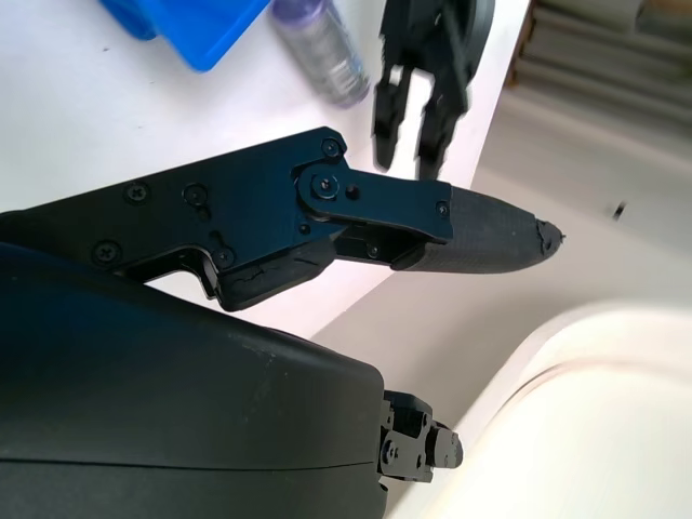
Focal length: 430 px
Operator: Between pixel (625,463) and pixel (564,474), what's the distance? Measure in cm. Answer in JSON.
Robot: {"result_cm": 11.8}
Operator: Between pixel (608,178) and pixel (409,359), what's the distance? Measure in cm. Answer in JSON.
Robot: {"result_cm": 76.3}
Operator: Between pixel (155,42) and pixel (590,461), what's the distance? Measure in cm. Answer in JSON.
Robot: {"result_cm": 86.9}
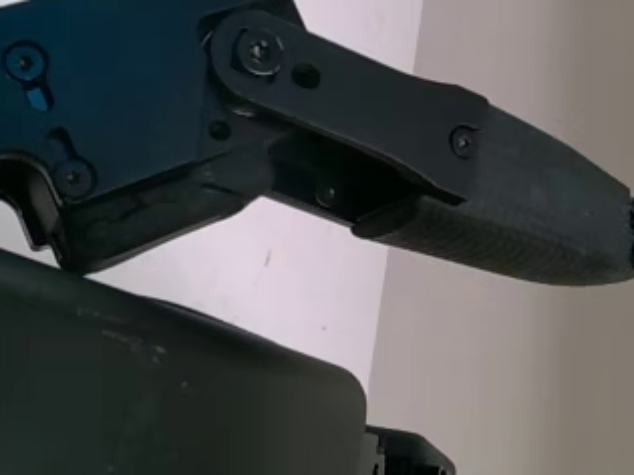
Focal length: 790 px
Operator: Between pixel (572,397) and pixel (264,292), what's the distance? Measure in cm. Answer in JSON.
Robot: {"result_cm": 30.1}
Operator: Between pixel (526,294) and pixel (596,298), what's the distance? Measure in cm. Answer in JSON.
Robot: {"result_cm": 5.5}
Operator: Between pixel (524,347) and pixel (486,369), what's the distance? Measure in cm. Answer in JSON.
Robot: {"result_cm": 3.5}
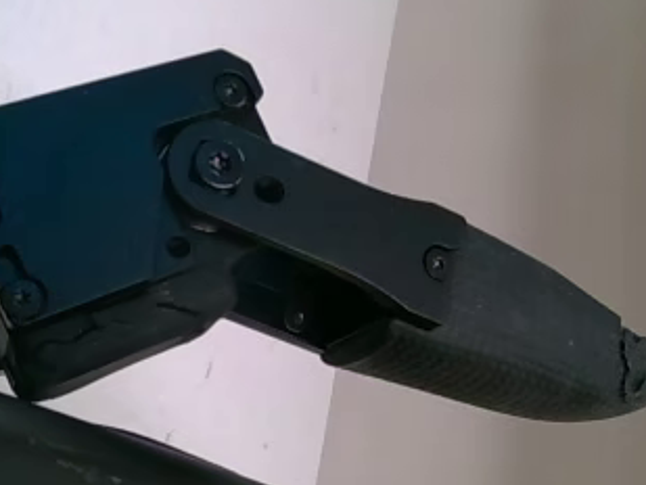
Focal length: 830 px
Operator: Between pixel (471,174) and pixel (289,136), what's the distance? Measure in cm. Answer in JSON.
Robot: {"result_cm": 28.4}
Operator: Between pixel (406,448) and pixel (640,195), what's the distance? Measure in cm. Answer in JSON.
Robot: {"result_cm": 30.7}
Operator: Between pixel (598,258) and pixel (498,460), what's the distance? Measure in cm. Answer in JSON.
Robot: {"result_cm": 20.3}
